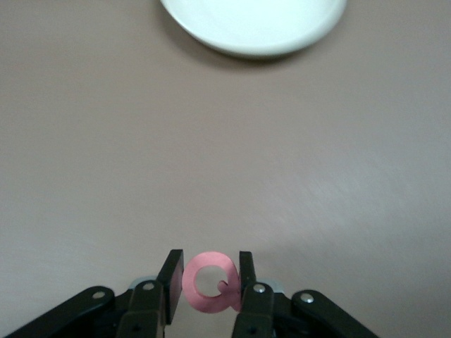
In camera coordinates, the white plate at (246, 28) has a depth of 29cm.
